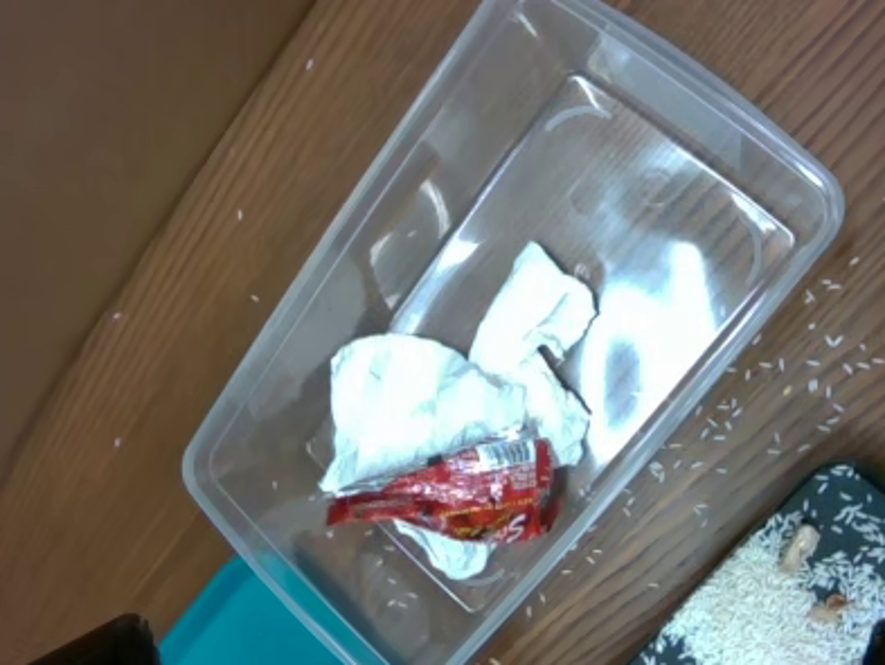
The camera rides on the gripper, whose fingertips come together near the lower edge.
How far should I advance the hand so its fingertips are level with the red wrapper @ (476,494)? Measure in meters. 0.280m
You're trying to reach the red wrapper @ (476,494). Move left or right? left
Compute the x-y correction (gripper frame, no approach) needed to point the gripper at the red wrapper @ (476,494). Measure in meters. 0.019m to the left; 0.155m down
